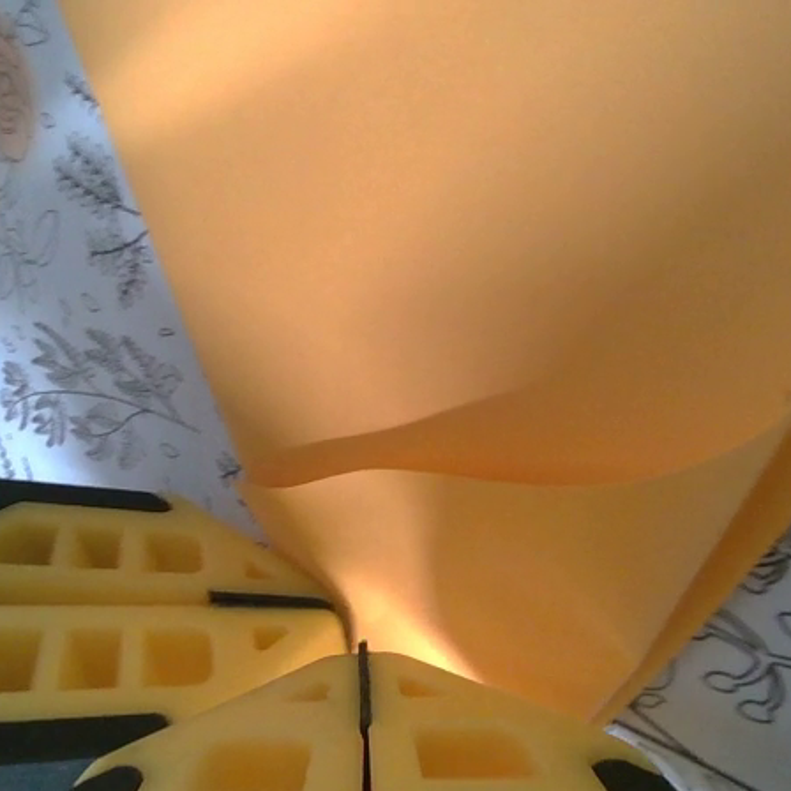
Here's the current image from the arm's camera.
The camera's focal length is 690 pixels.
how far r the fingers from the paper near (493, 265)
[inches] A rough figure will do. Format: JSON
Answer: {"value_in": 2}
